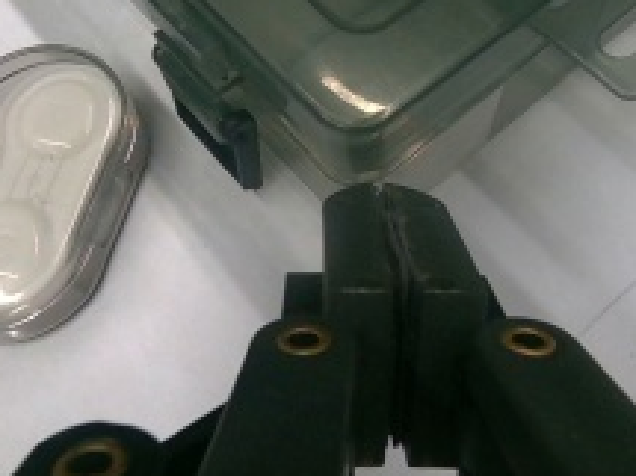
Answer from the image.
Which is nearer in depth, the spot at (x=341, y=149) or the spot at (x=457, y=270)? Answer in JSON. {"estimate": "spot at (x=457, y=270)"}
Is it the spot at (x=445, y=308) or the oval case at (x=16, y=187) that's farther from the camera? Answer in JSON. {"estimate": "oval case at (x=16, y=187)"}
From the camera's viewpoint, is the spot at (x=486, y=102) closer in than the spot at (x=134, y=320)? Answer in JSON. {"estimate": true}
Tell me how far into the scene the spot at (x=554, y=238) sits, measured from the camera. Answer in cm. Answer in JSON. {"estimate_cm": 13.1}
